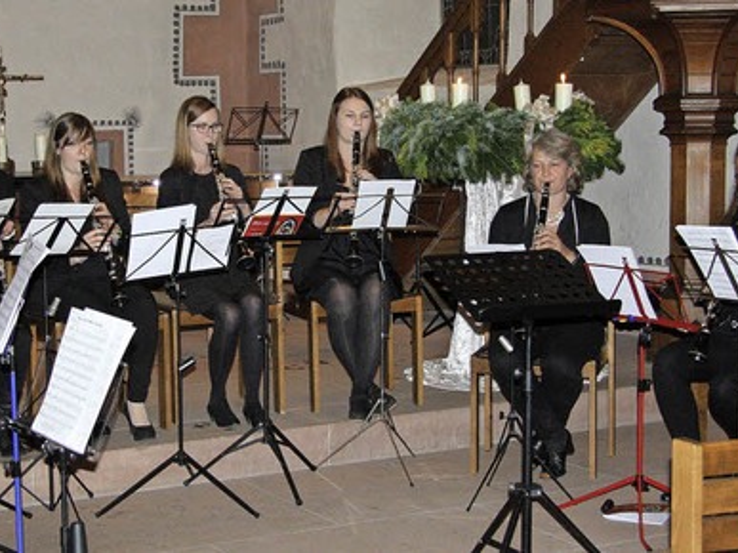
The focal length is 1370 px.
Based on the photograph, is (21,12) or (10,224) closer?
(10,224)

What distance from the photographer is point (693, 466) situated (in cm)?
296

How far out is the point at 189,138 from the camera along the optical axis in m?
5.73

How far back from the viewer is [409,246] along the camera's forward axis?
25.4ft

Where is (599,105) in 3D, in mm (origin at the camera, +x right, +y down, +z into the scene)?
(1269, -939, 7592)

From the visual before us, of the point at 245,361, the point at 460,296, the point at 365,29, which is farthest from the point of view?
the point at 365,29

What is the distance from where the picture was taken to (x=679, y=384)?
5147 millimetres

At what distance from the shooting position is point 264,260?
5.32 metres

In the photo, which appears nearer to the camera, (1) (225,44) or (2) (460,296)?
(2) (460,296)

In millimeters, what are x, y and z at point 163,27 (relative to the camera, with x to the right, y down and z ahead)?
(-1650, -1994, 10971)

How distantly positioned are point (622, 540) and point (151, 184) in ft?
17.0

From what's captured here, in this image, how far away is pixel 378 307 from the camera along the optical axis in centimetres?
576

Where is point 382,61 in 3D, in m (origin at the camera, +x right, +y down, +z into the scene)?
(0.10, -1.62, 10.40)

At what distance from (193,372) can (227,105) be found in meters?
4.53

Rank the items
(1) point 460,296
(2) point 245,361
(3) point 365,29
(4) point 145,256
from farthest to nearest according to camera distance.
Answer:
(3) point 365,29 > (2) point 245,361 > (4) point 145,256 > (1) point 460,296

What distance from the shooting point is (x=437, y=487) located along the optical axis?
532 cm

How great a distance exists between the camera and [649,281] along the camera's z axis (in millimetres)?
5050

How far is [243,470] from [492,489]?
991 mm

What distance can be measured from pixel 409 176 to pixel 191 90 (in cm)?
514

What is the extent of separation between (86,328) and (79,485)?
6.48ft

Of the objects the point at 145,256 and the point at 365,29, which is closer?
the point at 145,256

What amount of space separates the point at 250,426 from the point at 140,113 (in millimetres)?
5764

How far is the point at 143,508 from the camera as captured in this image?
5.02 meters
